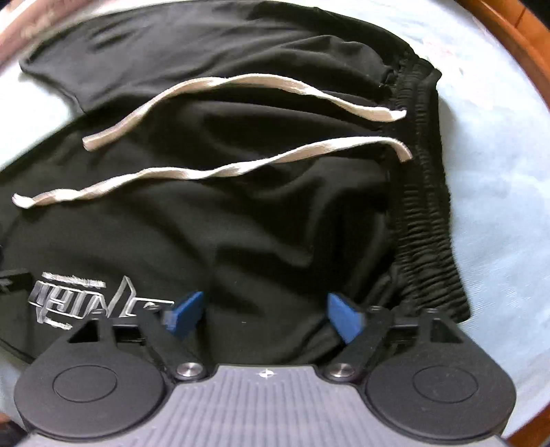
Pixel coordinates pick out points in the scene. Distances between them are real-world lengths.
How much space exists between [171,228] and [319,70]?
180 millimetres

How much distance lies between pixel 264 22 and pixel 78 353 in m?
0.349

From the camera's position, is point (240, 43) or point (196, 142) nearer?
point (196, 142)

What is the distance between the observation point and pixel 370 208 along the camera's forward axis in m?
0.155

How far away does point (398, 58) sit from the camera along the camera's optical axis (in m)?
0.187

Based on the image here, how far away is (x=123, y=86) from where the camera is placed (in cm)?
22.0

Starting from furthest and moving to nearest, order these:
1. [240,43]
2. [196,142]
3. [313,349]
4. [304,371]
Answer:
[240,43], [196,142], [313,349], [304,371]

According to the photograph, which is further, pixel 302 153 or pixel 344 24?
pixel 344 24

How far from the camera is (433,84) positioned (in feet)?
0.547

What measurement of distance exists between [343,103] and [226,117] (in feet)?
0.285

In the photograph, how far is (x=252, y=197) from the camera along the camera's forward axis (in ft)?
0.532

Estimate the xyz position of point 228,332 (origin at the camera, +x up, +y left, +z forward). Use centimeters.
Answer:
(-5.9, 2.3, 15.1)

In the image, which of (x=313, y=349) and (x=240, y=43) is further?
(x=240, y=43)

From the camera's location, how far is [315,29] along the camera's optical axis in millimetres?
221

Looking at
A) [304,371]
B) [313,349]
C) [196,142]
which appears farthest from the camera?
[196,142]

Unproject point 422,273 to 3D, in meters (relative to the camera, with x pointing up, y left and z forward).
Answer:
(-0.023, -0.100, 0.140)

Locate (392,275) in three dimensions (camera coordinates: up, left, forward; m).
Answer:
(-0.024, -0.081, 0.148)

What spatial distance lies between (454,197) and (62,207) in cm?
34.6

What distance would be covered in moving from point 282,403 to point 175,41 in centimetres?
35.4

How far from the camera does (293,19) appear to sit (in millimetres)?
227

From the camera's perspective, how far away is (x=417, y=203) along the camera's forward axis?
0.150m

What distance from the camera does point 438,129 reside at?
0.171 meters
